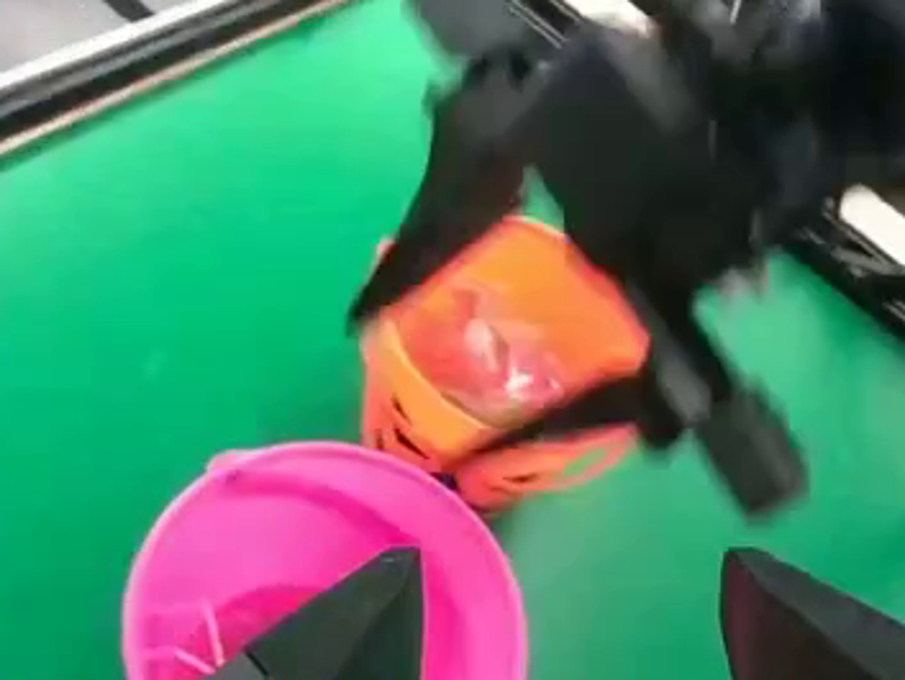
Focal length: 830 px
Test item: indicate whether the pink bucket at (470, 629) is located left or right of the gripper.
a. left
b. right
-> a
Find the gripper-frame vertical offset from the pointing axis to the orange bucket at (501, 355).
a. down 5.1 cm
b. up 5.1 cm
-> a
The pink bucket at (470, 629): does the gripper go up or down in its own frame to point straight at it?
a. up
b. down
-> b
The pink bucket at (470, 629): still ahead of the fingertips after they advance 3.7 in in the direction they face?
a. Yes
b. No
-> a
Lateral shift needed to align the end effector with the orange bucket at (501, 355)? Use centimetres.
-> Left 1.5 cm
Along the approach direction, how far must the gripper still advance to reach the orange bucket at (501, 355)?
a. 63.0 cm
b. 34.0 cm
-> b
